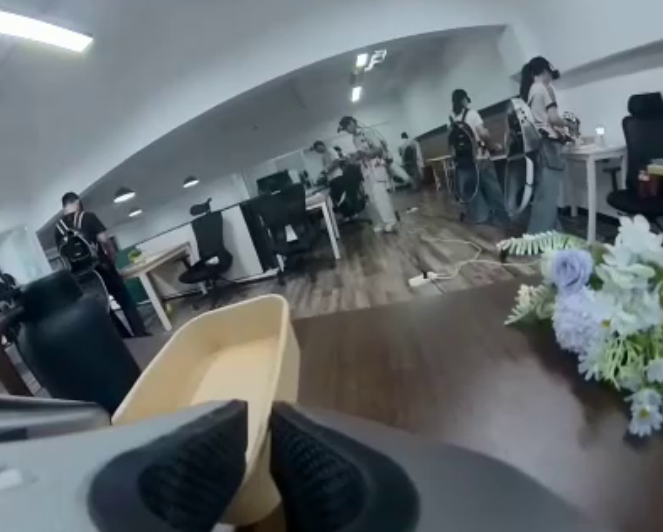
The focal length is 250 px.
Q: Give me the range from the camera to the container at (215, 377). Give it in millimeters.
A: Looks like 172 mm.
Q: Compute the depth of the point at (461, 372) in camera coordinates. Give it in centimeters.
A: About 23.3 cm.
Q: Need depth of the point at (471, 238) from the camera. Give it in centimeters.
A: It's 252.9 cm away.
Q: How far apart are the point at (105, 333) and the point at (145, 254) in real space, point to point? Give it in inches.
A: Straight line: 118.2 in.
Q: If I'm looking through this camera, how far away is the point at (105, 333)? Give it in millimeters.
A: The depth is 233 mm.
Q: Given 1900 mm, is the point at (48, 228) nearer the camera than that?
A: no
